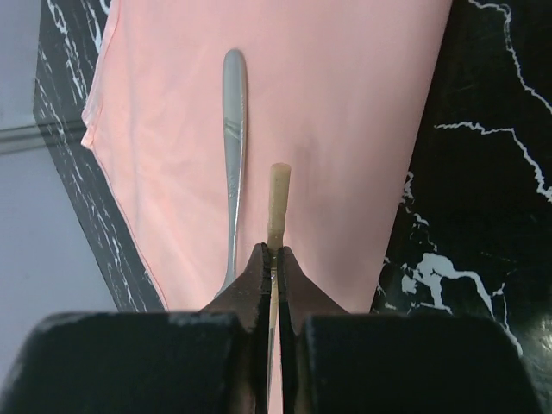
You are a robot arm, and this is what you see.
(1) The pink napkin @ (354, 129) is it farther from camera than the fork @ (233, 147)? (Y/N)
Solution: N
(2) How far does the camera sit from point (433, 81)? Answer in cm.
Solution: It's roughly 10.2 centimetres from the lens.
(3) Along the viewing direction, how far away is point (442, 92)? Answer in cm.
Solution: Close to 10.1 centimetres.
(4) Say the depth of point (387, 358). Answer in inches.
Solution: Looks like 1.2 inches.
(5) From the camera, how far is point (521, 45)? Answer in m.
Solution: Looks like 0.084 metres.
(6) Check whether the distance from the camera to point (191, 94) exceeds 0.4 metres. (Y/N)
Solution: N
